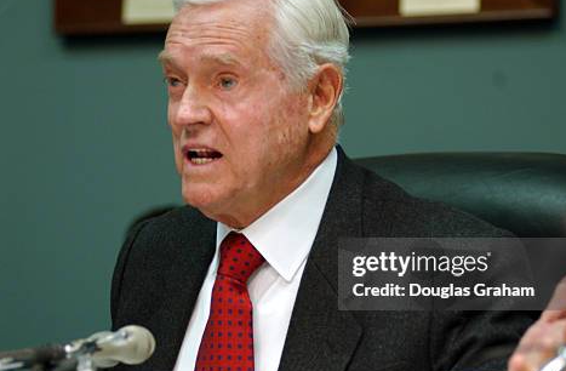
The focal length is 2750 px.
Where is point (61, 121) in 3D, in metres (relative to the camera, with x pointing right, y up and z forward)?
(-0.64, 0.18, 7.92)

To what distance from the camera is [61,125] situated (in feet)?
26.0

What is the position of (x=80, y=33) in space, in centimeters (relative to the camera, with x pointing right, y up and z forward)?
(-57, 43, 771)

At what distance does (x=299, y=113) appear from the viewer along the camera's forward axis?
509cm

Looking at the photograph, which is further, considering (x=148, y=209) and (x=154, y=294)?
(x=148, y=209)

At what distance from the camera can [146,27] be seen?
24.7 feet

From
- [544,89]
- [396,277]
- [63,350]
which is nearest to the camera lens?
[63,350]

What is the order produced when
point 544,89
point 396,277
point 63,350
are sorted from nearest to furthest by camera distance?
point 63,350
point 396,277
point 544,89

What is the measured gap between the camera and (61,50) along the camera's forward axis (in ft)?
25.9

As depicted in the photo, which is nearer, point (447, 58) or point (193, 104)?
point (193, 104)

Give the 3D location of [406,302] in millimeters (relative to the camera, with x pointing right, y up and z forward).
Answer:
(209, -198, 4661)

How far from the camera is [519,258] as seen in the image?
473 centimetres

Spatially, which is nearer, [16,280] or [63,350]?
[63,350]

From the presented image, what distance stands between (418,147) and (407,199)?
2368mm

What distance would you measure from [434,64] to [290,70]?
7.47ft

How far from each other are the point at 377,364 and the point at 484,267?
282 mm

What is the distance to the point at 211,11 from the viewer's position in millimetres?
4969

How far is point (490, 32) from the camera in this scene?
23.4 ft

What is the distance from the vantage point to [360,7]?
7.21m

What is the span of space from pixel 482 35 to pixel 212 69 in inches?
91.2

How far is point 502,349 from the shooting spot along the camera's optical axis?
14.5 ft

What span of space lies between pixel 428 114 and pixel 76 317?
1.24 m

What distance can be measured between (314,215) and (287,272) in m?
0.19
